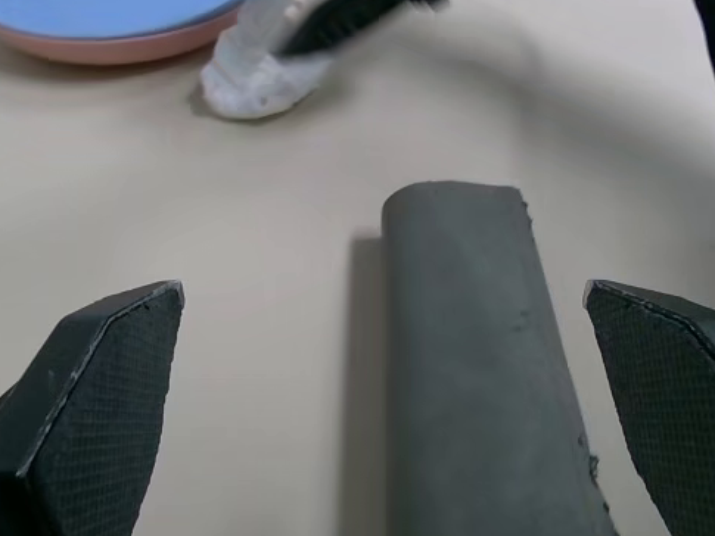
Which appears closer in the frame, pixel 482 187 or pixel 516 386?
pixel 516 386

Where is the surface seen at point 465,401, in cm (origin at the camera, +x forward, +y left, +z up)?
(17.2, -3.1, -3.9)

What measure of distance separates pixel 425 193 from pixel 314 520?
0.125 m

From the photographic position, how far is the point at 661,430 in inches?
3.23

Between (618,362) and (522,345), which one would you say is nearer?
(618,362)

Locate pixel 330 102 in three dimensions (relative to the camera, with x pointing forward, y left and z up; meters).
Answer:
(0.324, 0.015, 0.093)

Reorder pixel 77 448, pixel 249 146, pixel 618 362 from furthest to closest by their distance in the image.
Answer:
pixel 249 146 > pixel 618 362 > pixel 77 448

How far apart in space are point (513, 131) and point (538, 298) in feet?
0.466

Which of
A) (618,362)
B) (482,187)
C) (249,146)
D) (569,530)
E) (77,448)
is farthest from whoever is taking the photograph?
(249,146)

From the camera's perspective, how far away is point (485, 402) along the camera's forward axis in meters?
0.172

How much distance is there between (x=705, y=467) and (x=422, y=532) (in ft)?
0.300

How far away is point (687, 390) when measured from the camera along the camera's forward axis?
0.075 meters

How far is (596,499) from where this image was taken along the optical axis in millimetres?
154

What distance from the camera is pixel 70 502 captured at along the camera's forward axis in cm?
6.1

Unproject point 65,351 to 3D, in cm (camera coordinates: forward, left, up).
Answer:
(6.9, 3.5, -1.0)

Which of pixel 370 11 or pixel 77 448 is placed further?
pixel 370 11

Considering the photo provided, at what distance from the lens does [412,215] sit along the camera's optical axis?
223 millimetres

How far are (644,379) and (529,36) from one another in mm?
349

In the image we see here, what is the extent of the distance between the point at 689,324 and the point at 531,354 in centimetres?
10.9

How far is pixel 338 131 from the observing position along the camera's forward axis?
1.002ft

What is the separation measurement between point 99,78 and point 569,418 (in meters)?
0.313

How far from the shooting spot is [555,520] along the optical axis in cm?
15.0

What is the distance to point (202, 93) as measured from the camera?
32.8 centimetres
